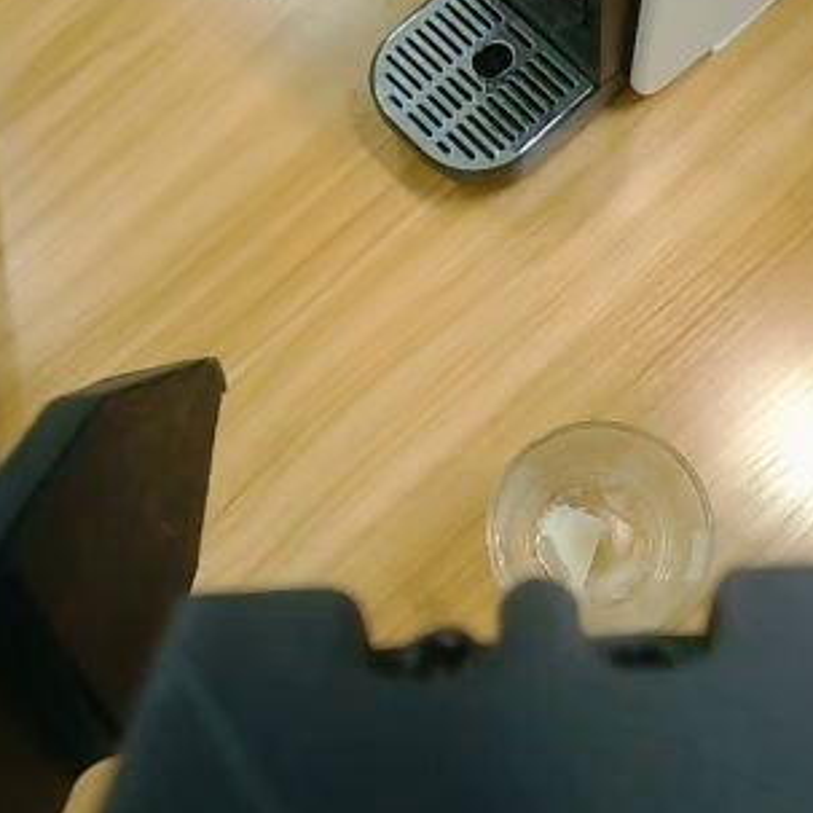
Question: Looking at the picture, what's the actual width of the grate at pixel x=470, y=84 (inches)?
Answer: 3.2in

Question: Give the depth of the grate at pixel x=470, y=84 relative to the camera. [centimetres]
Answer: 34.7cm

